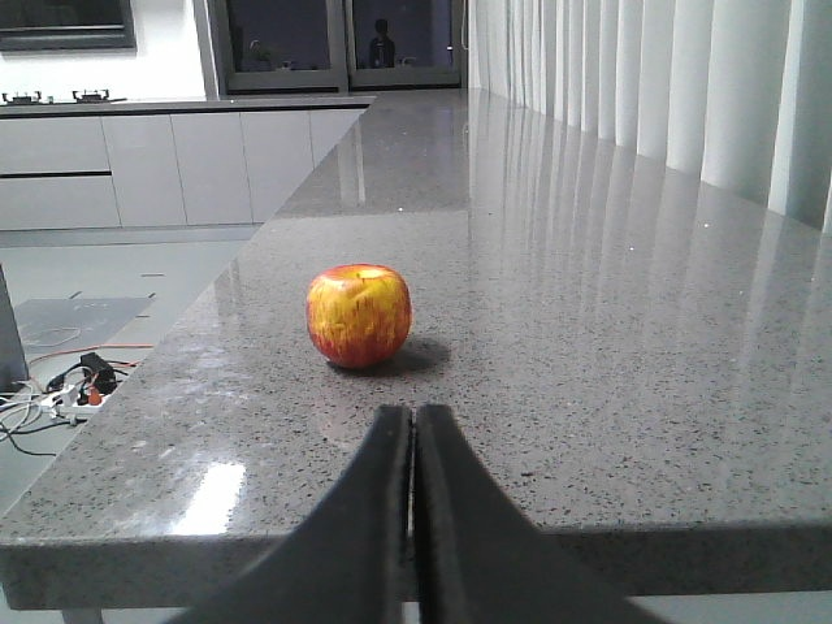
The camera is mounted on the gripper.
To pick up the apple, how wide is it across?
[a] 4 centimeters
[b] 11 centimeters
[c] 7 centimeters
[c] 7 centimeters
